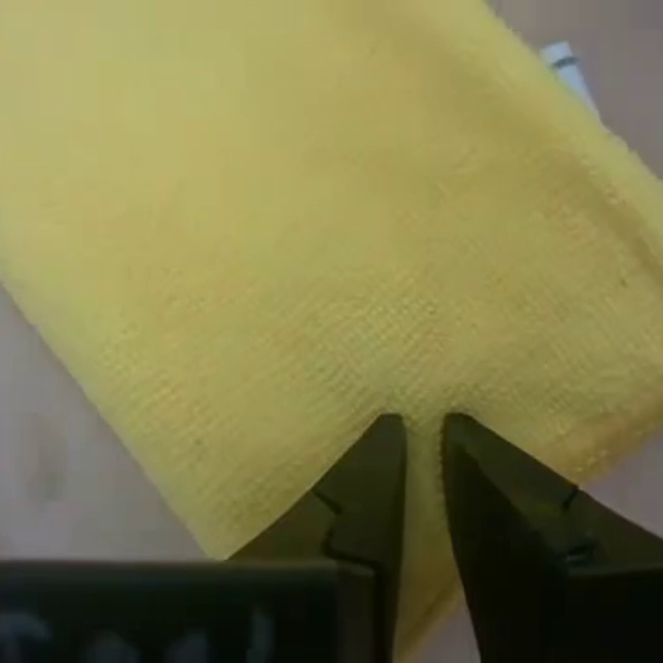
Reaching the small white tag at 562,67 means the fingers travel 0.028 m right, 0.064 m up and 0.031 m forward.
